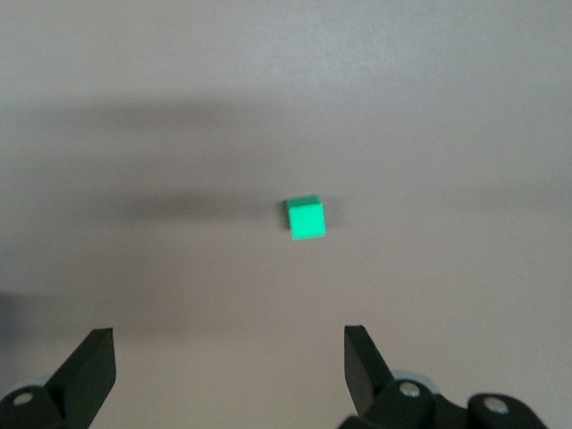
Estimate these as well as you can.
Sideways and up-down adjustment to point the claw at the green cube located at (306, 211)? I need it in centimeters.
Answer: 7 centimetres right and 1 centimetre up.
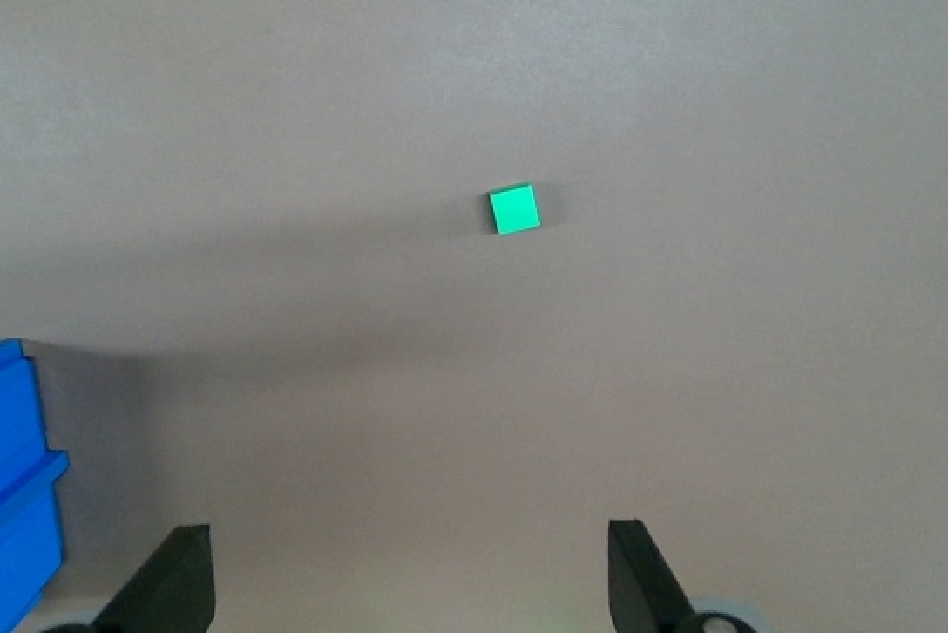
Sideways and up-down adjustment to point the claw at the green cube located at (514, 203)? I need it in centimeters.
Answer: 6 centimetres right and 8 centimetres up.
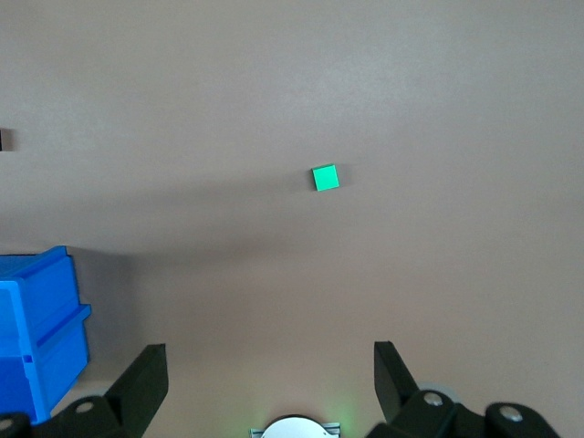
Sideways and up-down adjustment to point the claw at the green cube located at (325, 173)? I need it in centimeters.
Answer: 6 centimetres right and 9 centimetres up.
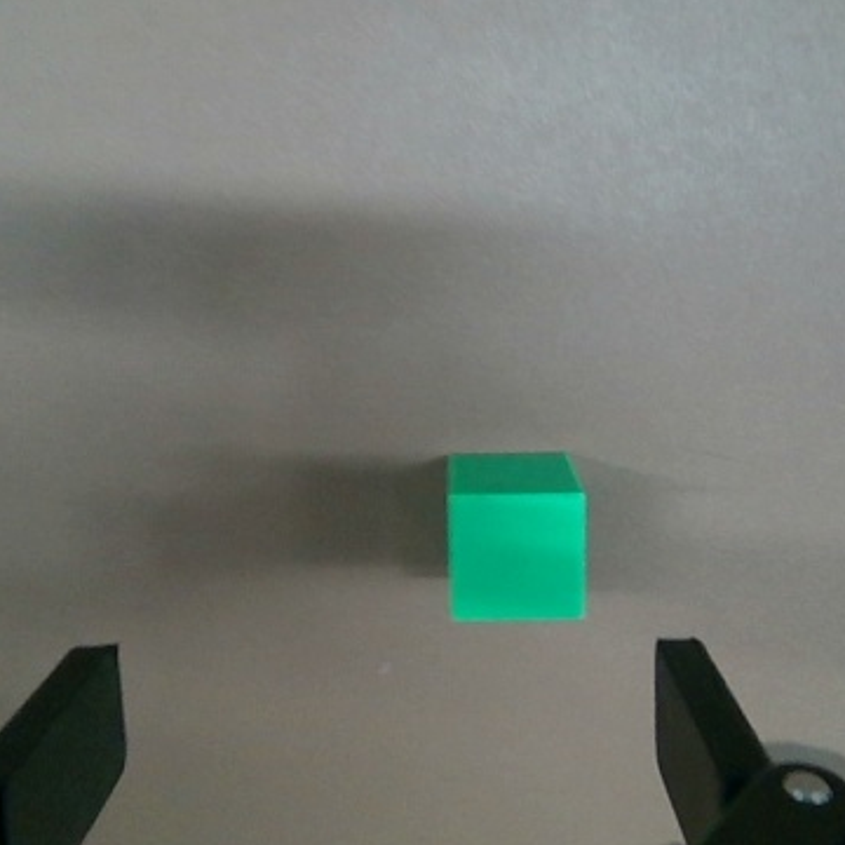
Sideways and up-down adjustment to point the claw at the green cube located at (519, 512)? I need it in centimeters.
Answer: 3 centimetres right and 1 centimetre up.
